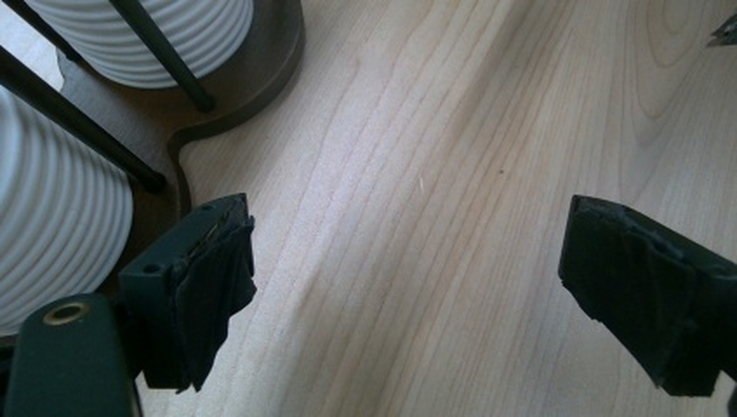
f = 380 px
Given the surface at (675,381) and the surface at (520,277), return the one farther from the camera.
The surface at (520,277).
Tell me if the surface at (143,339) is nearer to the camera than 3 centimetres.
No.
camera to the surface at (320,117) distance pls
16.5 centimetres.
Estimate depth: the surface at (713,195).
15.3 centimetres.
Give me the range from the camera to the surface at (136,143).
14.7 centimetres.
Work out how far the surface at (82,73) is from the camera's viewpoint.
15.6 centimetres.
